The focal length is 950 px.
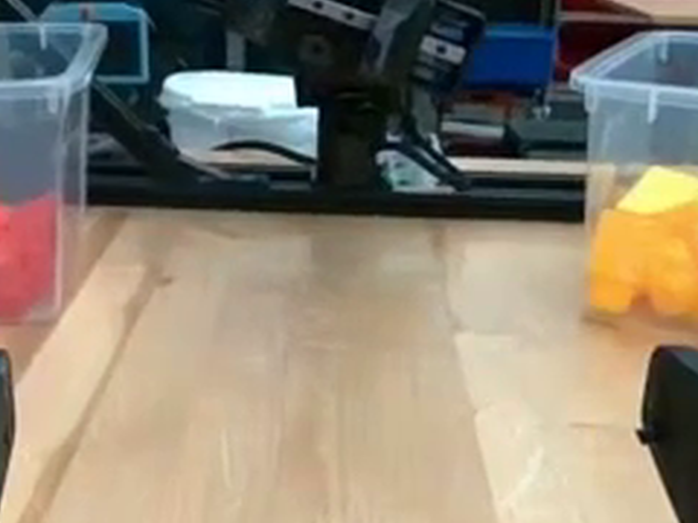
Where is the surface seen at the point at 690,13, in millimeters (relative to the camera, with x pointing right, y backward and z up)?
(1092, -3129, 805)

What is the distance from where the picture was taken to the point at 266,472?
0.421 m

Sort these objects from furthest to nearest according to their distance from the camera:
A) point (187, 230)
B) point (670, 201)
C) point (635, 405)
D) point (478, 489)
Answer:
point (187, 230) → point (670, 201) → point (635, 405) → point (478, 489)

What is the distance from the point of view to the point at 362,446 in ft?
1.463

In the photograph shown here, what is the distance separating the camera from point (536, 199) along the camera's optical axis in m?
0.769

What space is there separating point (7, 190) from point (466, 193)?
385 mm

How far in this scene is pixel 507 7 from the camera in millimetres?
4740

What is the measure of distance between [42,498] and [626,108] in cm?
36.4

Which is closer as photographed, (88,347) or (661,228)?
(88,347)

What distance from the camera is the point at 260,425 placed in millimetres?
457

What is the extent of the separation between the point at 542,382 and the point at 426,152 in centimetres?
32.2

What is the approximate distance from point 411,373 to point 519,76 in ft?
13.123

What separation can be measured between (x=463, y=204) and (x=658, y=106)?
0.257 metres

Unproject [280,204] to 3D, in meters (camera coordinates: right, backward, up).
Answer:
(-0.057, -0.762, 0.046)

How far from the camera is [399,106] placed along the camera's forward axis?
29.54 inches

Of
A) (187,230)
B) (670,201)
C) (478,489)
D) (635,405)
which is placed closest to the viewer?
(478,489)

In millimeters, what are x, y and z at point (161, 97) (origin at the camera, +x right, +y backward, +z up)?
(-520, -2540, 454)

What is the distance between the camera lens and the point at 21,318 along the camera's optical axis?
1.809ft

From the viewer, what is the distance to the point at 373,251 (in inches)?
27.32

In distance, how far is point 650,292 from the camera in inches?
22.80

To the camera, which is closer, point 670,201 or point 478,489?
point 478,489

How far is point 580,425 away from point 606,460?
2.9 centimetres

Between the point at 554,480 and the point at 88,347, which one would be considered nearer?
the point at 554,480
